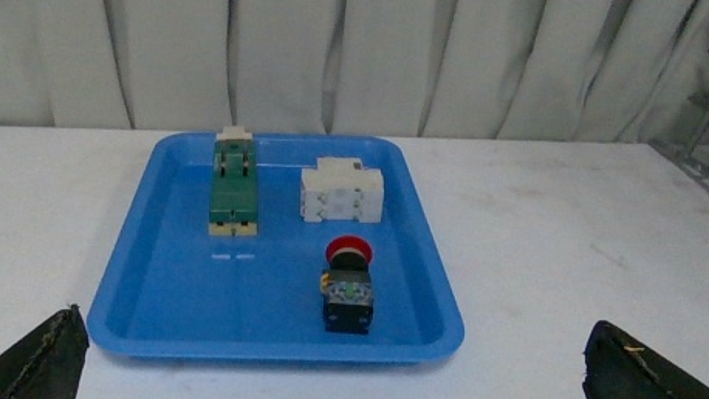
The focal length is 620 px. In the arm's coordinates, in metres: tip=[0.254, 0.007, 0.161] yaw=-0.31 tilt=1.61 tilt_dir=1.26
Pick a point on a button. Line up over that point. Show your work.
Button: pixel (349, 288)
Going straight down, the gripper lands: below the picture
Gap right in the picture: about 0.057 m
Gap up in the picture: about 0.293 m
Picture right, in the arm's axes = (cos(yaw), sin(yaw)) = (cos(-0.31), sin(-0.31)) = (0.952, -0.305)
Picture up, in the arm's axes = (-sin(yaw), cos(yaw)) = (0.305, 0.952)
Move = gap right * picture right + gap up * picture up = 0.057 * (0.952, -0.305) + 0.293 * (0.305, 0.952) = (0.144, 0.262) m
Goal = tip + move = (0.254, 0.007) + (0.144, 0.262) = (0.398, 0.269) m
Distance to move = sqrt(0.144^2 + 0.262^2) = 0.299 m
Already lined up (within 0.02 m)? 0.299 >= 0.02, so no
